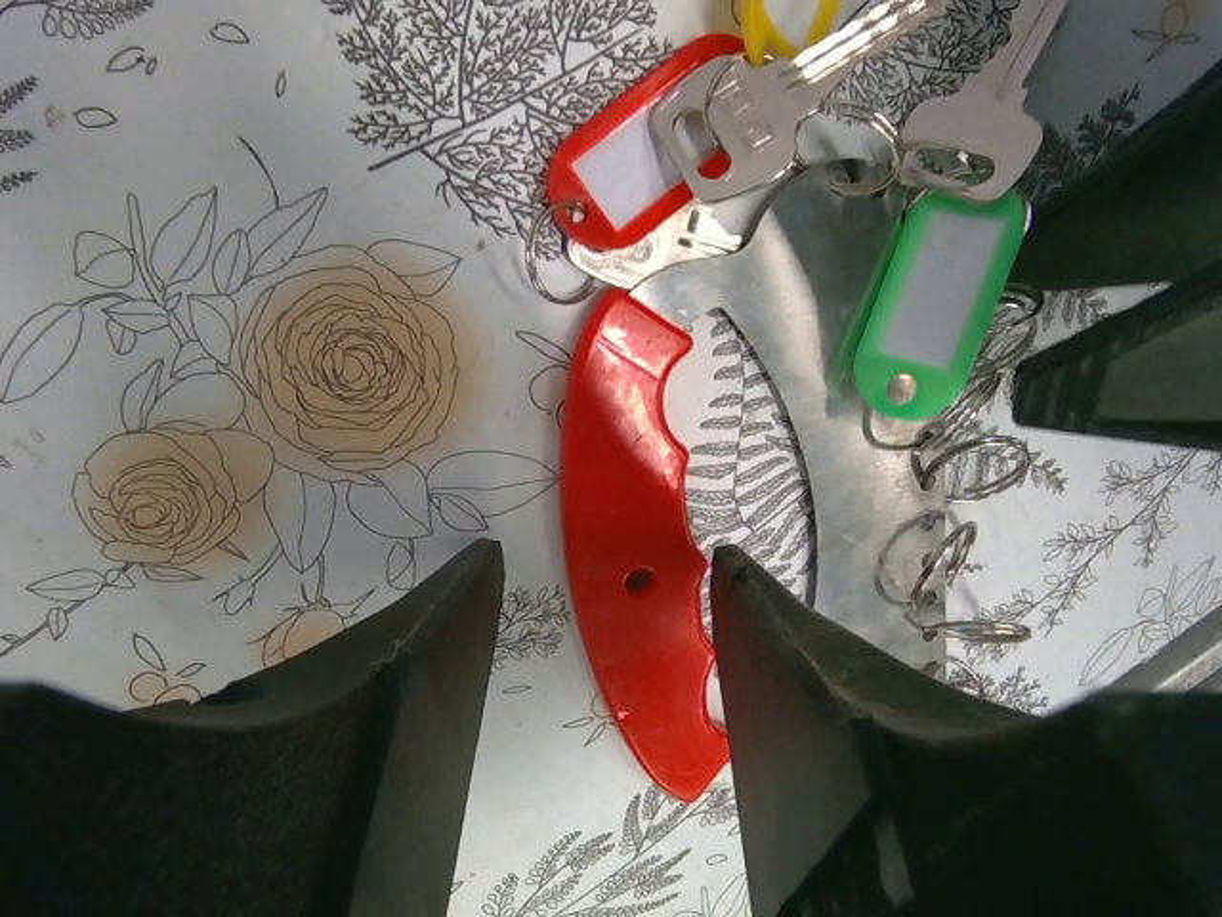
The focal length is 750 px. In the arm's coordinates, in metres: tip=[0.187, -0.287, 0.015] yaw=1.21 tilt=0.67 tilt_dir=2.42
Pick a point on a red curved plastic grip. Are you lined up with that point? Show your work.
Red curved plastic grip: pixel (634, 562)
Spot straight below the gripper: (591, 553)
Offset right in the picture ≈ 0.009 m
Offset up in the picture ≈ -0.002 m
Picture right, in the arm's axes = (cos(yaw), sin(yaw)) = (cos(1.21), sin(1.21)) = (0.353, 0.936)
Picture up, in the arm's axes = (-sin(yaw), cos(yaw)) = (-0.936, 0.353)
Move = offset right × picture right + offset up × picture up = 0.009 × (0.353, 0.936) + (-0.002) × (-0.936, 0.353) = (0.005, 0.008) m
New position = tip + move = (0.187, -0.287) + (0.005, 0.008) = (0.192, -0.279) m
Length of the move = √(0.005² + 0.008²) = 0.009 m
Lined up (within 0.02 m)? 0.009 < 0.02, so yes
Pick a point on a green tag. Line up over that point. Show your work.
Green tag: pixel (957, 249)
Spot straight below the gripper: (591, 553)
Offset right in the picture ≈ 0.069 m
Offset up in the picture ≈ 0.061 m
Picture right, in the arm's axes = (cos(yaw), sin(yaw)) = (cos(1.21), sin(1.21)) = (0.353, 0.936)
Picture up, in the arm's axes = (-sin(yaw), cos(yaw)) = (-0.936, 0.353)
Move = offset right × picture right + offset up × picture up = 0.069 × (0.353, 0.936) + 0.061 × (-0.936, 0.353) = (-0.033, 0.086) m
New position = tip + move = (0.187, -0.287) + (-0.033, 0.086) = (0.154, -0.201) m
Length of the move = √((-0.033)² + 0.086²) = 0.092 m
Lined up to begin with (within 0.02 m)? 0.092 ≥ 0.02, so no
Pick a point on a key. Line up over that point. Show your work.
Key: pixel (982, 123)
Spot straight below the gripper: (591, 553)
Offset right in the picture ≈ 0.079 m
Offset up in the picture ≈ 0.086 m
Picture right, in the arm's axes = (cos(yaw), sin(yaw)) = (cos(1.21), sin(1.21)) = (0.353, 0.936)
Picture up, in the arm's axes = (-sin(yaw), cos(yaw)) = (-0.936, 0.353)
Move = offset right × picture right + offset up × picture up = 0.079 × (0.353, 0.936) + 0.086 × (-0.936, 0.353) = (-0.053, 0.104) m
New position = tip + move = (0.187, -0.287) + (-0.053, 0.104) = (0.134, -0.183) m
Length of the move = √((-0.053)² + 0.104²) = 0.117 m
Lined up to begin with (within 0.02 m)? 0.117 ≥ 0.02, so no
